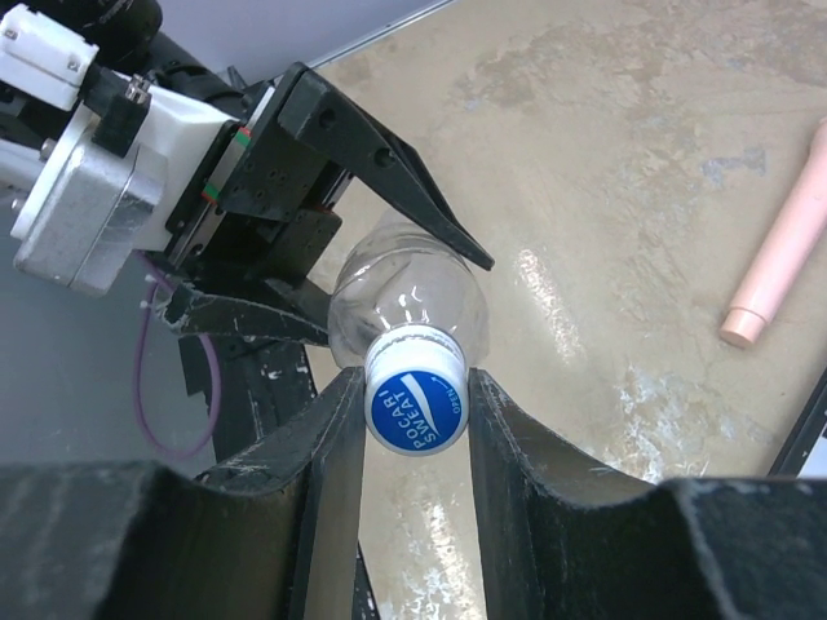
Is the white cap located at (415, 364) too wide for gripper fingers that max out at 2 in?

no

the spot where the white cap located at (415, 364) is: what camera-relative move (left/right, up/down, forward/back) gets the bottle located at (408, 310) there?

0.1 in right, then 0.6 in down, then 1.4 in back

